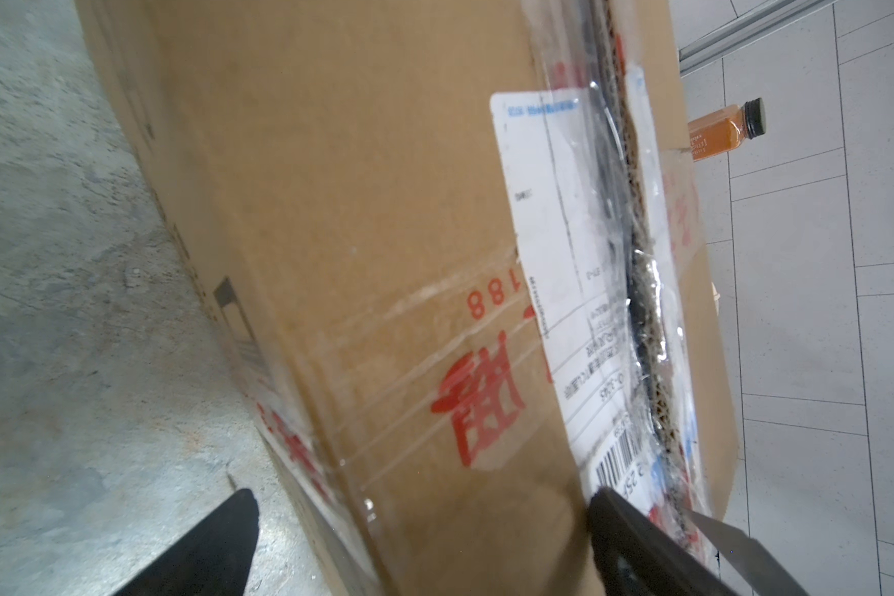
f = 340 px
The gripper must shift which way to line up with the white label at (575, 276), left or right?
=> right
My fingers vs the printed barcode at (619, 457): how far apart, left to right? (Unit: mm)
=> right by 60 mm
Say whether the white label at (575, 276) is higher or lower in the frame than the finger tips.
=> higher
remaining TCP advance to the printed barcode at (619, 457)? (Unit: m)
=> 0.010 m
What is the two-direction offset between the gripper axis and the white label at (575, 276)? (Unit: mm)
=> right by 43 mm, up by 54 mm
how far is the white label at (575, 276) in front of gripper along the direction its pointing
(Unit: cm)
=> 2.5 cm
